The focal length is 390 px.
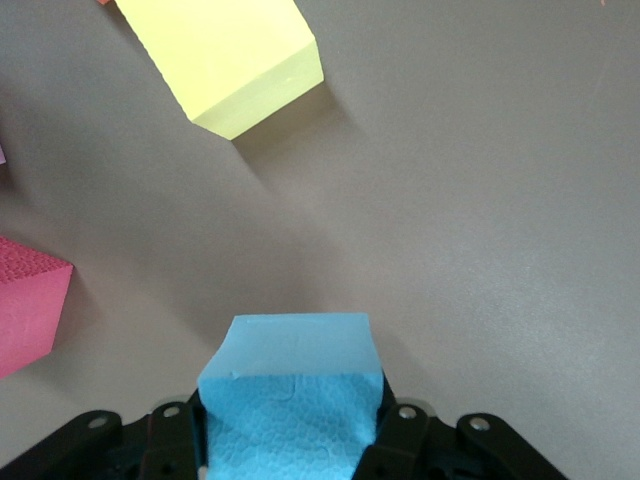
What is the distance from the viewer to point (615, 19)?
198 millimetres

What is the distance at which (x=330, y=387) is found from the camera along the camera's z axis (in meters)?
0.118

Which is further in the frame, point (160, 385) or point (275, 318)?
point (160, 385)

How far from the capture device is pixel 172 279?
0.759ft

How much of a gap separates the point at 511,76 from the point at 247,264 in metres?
0.178

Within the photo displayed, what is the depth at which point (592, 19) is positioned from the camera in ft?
0.651

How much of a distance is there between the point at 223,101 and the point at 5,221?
0.574ft

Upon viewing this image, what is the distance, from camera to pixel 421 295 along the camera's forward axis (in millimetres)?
223

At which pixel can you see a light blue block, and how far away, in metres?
[293, 401], 0.118 metres

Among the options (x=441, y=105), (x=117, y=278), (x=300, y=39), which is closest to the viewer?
(x=300, y=39)

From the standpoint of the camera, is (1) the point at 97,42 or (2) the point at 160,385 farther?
(2) the point at 160,385

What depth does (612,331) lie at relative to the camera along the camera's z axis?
0.716 ft

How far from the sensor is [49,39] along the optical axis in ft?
0.714

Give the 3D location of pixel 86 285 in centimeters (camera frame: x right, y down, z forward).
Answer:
(-14.5, 2.5, 23.6)

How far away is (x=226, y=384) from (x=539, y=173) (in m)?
0.192

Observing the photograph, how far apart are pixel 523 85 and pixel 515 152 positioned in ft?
0.115

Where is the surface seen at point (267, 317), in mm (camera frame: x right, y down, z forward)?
(-24, 32, 167)

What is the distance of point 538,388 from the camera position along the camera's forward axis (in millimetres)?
225
